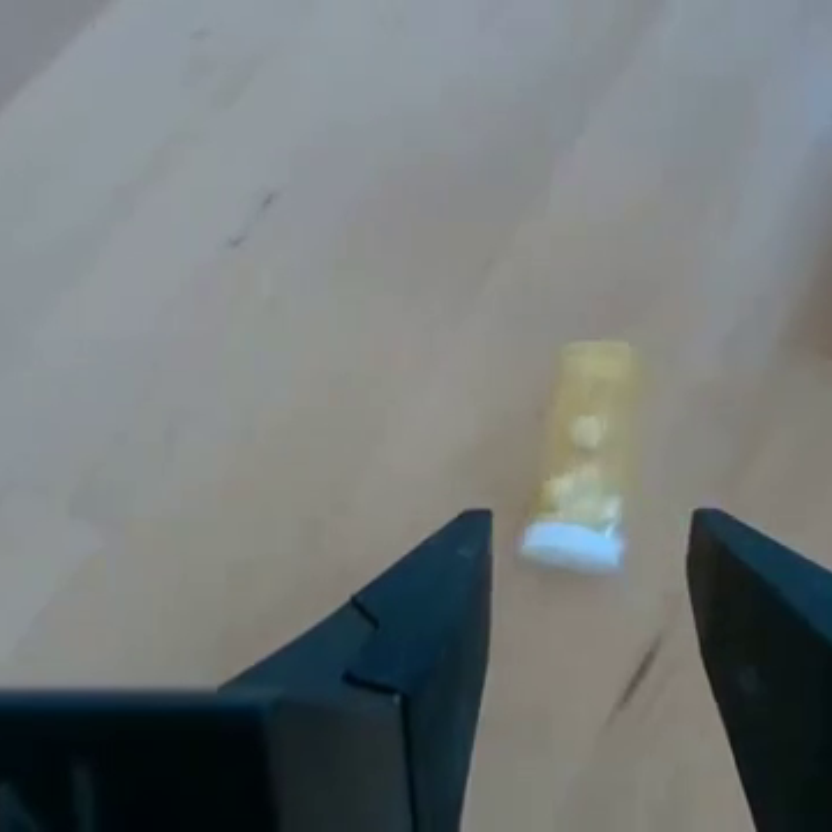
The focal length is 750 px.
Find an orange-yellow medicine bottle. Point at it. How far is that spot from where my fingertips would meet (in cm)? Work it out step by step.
Where the fingertips would meet: pixel (587, 553), depth ≈ 11.0 cm
Orange-yellow medicine bottle: pixel (572, 535), depth ≈ 21.2 cm
Forward = object depth − fingertip depth = 21.2 − 11.0 = 10.2 cm
Right of the fingertips ≈ 0.5 cm
Down from the fingertips ≈ 1.3 cm
Total distance = √(forward² + right² + down²) = √(10.2² + 0.5² + 1.3²) = 10.3 cm
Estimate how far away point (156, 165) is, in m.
0.21
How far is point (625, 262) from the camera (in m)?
0.24
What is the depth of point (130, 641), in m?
0.18
